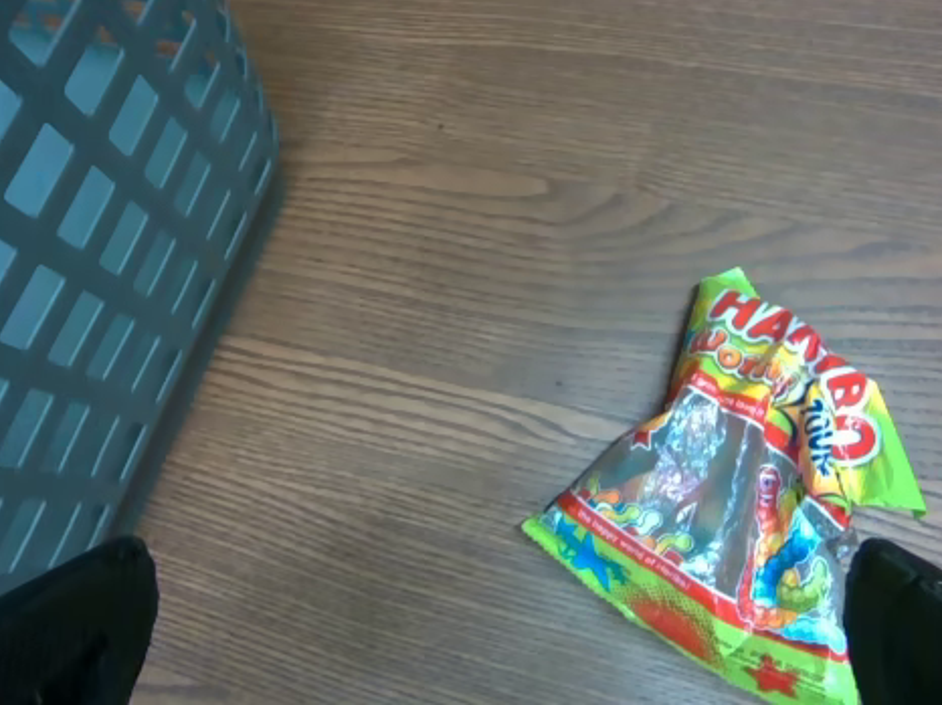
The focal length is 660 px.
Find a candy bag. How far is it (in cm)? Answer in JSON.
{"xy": [698, 526], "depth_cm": 26.5}
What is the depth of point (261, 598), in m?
0.309
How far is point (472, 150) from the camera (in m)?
0.374
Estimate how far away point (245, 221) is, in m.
0.318
